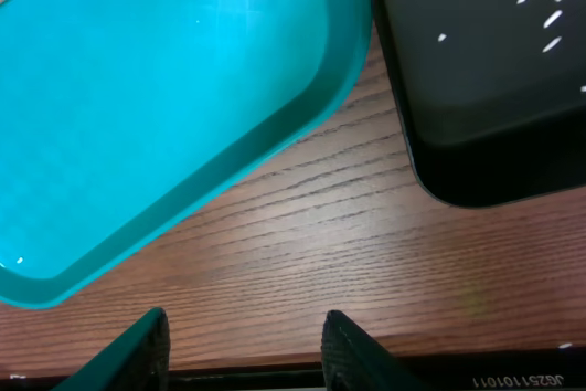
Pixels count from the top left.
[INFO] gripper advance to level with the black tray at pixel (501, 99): 84 mm
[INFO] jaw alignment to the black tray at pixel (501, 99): 110 mm to the right, then 46 mm up
